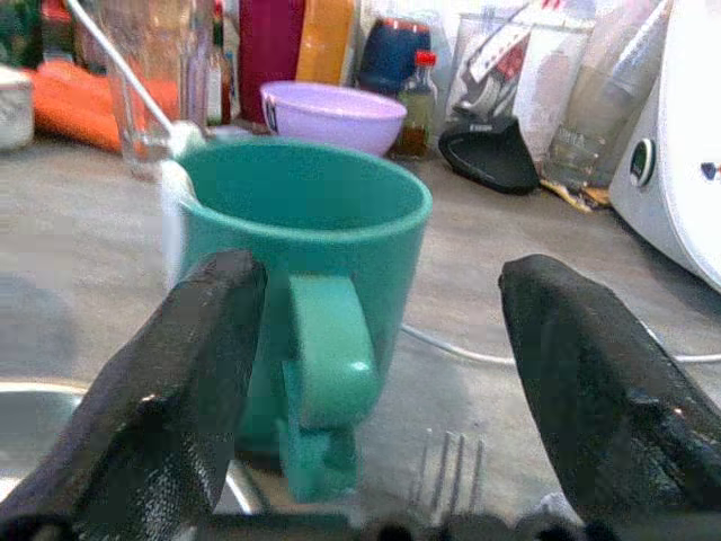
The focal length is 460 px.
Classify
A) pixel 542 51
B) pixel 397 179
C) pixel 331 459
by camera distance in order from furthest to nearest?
pixel 542 51 → pixel 397 179 → pixel 331 459

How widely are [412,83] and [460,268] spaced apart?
11.13 inches

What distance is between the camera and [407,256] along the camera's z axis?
5.07 inches

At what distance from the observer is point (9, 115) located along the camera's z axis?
354 millimetres

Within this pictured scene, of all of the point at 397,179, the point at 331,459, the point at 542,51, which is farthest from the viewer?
the point at 542,51

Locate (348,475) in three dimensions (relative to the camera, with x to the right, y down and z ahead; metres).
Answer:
(-0.003, 0.050, 0.108)

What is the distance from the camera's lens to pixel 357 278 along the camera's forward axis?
0.386 ft

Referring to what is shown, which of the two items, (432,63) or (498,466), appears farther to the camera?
(432,63)

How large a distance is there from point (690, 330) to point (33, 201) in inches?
17.06

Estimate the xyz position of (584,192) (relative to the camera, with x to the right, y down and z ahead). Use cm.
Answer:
(24.8, -8.0, 50.7)

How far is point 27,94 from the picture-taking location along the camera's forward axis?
359mm

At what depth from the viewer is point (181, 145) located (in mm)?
144

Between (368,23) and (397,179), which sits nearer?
(397,179)

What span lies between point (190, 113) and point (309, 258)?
30.0 centimetres

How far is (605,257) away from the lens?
1.174ft

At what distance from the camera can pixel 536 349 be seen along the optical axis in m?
0.085

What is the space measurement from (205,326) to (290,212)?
117 mm

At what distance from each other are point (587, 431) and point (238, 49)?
0.551 metres

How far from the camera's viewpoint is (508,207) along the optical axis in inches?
16.96

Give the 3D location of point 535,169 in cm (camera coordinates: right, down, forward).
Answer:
(18.2, -9.9, 47.7)

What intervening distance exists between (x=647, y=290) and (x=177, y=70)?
14.45 inches

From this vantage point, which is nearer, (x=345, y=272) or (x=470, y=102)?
(x=345, y=272)

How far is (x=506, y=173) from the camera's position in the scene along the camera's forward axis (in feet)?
1.544
